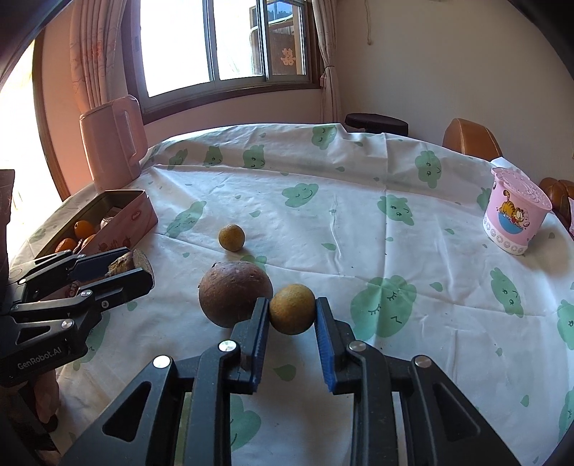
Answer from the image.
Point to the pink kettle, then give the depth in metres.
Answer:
113,143, 0.331 m
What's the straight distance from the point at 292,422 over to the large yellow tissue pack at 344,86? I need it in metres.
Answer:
I don't see a large yellow tissue pack.
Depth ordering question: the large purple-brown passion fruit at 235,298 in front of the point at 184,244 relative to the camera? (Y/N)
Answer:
Y.
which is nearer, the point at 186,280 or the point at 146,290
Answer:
In the comparison between the point at 186,280 and the point at 146,290, the closer to the camera is the point at 146,290.
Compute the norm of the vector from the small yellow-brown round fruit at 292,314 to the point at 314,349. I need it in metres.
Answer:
The Euclidean distance from the small yellow-brown round fruit at 292,314 to the point at 314,349 measures 0.045 m.
